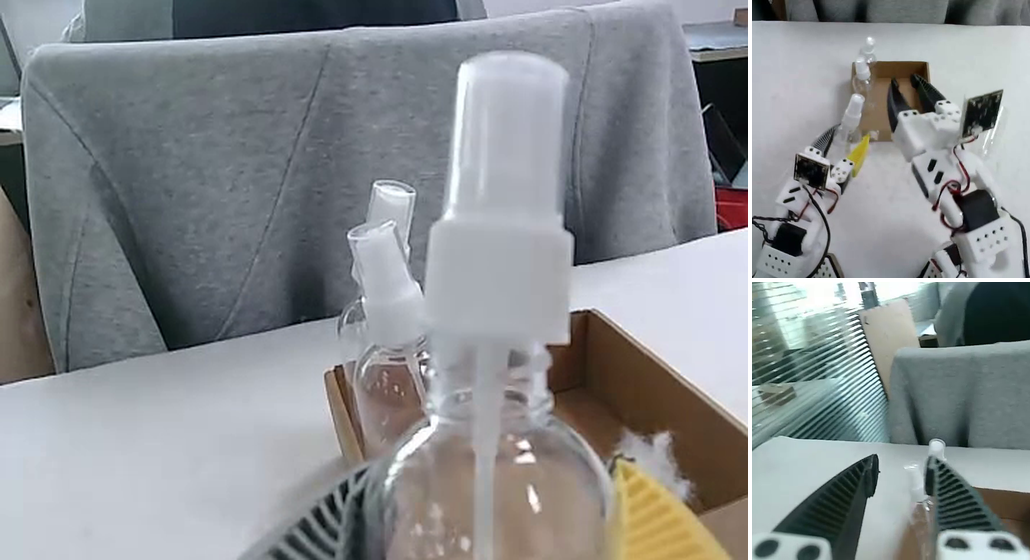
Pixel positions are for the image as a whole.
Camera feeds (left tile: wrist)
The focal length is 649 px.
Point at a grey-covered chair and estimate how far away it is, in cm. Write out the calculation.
Pixel: (290, 184)
Edge pixels: (30, 213), (697, 101)
Span in pixels = √((697 - 30)² + (213 - 101)²) = 676 px
Physical span ≈ 50.9 cm
Distance = focal length · physical span / span in pixels = 649 · 50.9 / 676 = 48.9 cm
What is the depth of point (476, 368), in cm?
10.0
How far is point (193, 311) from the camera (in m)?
0.486
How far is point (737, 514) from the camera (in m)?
0.243
